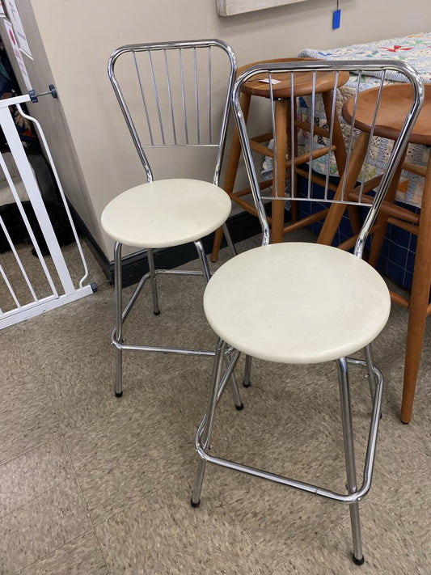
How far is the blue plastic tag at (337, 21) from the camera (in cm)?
189.9
